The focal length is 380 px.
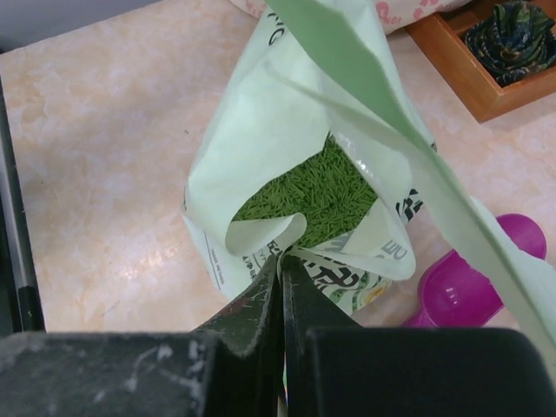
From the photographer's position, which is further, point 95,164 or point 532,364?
point 95,164

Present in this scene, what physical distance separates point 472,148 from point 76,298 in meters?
0.418

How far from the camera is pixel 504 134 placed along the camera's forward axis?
1.273 feet

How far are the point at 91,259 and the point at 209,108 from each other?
0.658 ft

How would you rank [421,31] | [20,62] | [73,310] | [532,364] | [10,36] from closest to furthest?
1. [532,364]
2. [73,310]
3. [421,31]
4. [20,62]
5. [10,36]

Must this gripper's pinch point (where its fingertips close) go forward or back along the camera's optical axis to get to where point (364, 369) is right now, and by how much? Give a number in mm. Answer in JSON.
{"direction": "back", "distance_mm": 117}

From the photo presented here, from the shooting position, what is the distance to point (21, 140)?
428 millimetres

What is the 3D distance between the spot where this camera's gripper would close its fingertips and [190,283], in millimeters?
225

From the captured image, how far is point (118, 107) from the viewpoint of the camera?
0.437 m

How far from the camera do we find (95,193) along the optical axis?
0.396 m

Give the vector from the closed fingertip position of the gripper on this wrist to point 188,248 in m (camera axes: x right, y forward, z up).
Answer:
(-0.089, 0.216, -0.017)

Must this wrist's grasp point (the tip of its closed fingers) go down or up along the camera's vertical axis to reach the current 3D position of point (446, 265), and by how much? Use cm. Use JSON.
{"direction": "down", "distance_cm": 2.6}

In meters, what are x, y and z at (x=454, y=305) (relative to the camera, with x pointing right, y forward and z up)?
(0.149, 0.307, -0.081)

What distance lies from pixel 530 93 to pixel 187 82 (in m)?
0.375

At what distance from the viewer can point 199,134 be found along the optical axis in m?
0.415

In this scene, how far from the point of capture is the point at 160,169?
0.402 metres

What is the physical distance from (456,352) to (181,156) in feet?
1.303

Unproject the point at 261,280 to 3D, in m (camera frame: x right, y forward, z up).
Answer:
(-0.005, 0.115, -0.022)

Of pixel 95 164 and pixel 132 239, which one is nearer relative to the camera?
pixel 132 239

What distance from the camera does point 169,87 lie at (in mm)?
443

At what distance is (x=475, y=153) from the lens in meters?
0.382

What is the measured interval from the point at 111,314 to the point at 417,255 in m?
0.286

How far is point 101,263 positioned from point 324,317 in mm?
334

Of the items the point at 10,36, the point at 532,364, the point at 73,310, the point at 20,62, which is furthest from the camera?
the point at 10,36

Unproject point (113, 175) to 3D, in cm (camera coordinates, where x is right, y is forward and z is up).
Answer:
(-17.3, 40.3, 3.4)

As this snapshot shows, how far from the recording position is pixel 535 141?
382mm
